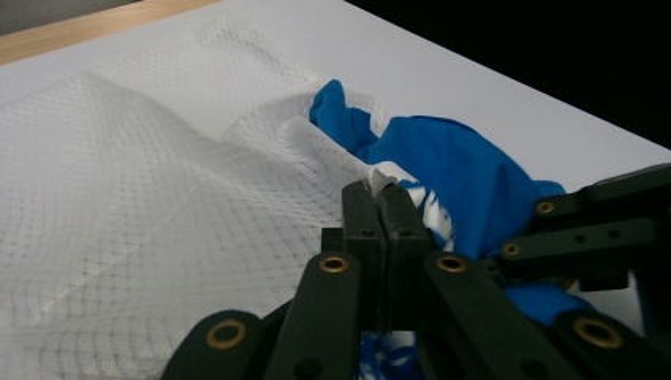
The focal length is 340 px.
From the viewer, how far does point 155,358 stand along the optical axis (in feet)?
0.506

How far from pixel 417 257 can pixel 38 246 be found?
0.667 ft

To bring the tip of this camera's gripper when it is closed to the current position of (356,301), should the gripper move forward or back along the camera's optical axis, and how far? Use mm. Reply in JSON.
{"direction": "back", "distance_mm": 52}

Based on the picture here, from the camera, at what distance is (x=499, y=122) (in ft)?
0.964

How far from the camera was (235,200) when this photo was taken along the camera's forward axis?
212 millimetres

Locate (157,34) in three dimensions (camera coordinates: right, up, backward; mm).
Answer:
(-173, 153, -334)

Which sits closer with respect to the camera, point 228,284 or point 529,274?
point 529,274

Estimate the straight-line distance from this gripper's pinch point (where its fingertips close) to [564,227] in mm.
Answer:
79

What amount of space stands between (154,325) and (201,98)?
179 mm

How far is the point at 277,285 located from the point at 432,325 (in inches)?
4.98

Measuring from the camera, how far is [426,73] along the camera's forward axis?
1.089ft

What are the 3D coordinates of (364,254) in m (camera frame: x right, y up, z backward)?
(0.007, -0.015, -0.078)

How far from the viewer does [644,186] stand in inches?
3.95

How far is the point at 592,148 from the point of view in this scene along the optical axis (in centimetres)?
28.2

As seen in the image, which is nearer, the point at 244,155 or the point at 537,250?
the point at 537,250

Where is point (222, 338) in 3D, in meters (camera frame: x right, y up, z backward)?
(-0.019, -0.025, -0.056)

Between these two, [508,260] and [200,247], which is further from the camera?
[200,247]

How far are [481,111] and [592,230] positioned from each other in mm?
220

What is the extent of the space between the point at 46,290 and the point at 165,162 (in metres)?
0.096

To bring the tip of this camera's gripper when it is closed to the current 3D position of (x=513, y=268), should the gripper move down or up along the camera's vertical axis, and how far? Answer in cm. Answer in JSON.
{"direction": "down", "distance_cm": 2.2}

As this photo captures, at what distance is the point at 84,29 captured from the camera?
1.158 feet

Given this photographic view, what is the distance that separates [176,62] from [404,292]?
12.09 inches

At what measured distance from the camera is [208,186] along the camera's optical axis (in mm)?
218

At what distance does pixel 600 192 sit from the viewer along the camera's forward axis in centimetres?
11.3

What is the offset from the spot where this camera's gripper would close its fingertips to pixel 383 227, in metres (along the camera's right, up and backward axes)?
(0.002, -0.003, 0.025)

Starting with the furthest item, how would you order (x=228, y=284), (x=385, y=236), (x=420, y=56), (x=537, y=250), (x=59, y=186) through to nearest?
1. (x=420, y=56)
2. (x=59, y=186)
3. (x=228, y=284)
4. (x=537, y=250)
5. (x=385, y=236)

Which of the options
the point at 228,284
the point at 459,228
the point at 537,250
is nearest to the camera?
the point at 537,250
